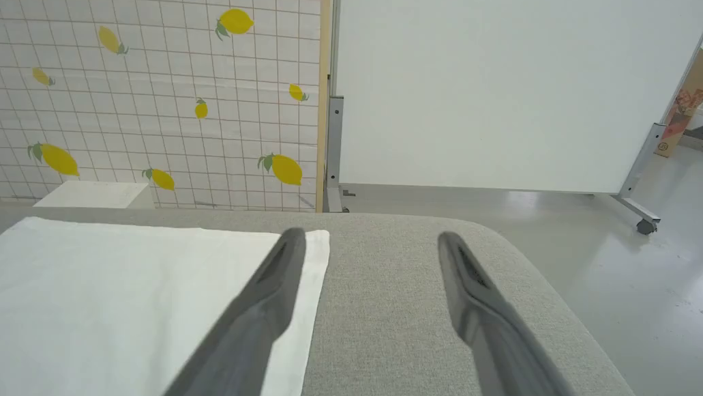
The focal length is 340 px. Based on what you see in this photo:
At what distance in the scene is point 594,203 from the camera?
137.4cm

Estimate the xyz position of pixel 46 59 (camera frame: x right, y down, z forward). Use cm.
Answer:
(-69.8, -31.8, 75.8)

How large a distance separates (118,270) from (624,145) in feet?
4.931

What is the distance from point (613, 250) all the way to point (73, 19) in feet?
5.321

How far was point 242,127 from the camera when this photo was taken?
0.870 m

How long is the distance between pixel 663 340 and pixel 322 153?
971mm

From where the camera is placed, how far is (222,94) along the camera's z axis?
827 mm

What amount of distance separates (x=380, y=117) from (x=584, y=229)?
84.7 centimetres

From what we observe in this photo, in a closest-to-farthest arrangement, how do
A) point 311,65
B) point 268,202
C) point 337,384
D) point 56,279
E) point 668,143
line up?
point 337,384
point 56,279
point 311,65
point 268,202
point 668,143

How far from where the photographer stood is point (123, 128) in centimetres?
85.2

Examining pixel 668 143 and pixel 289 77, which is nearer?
pixel 289 77

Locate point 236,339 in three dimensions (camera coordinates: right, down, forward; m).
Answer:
(-0.024, 0.029, 0.068)

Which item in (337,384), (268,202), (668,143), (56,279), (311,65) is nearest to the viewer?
(337,384)

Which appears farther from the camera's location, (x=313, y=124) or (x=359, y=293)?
(x=313, y=124)

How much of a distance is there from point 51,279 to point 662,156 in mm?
2798

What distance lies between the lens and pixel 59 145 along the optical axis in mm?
860

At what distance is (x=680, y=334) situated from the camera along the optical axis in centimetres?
78.0

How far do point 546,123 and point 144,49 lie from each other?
1173mm

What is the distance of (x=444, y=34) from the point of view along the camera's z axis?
95.1 centimetres

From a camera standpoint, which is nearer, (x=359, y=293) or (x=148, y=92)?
(x=359, y=293)

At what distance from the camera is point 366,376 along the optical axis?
10.03 inches

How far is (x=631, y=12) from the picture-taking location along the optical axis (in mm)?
956

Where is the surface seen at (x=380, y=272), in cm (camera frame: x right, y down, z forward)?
(3.2, 8.1, 36.4)
